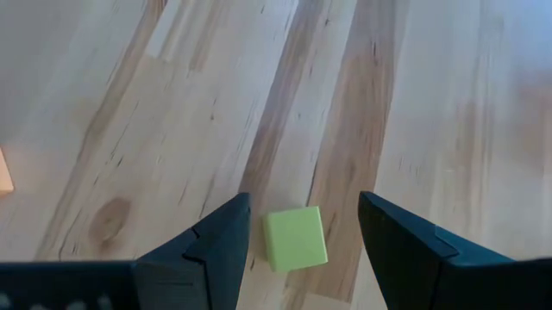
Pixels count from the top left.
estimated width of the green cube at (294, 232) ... 3 cm.
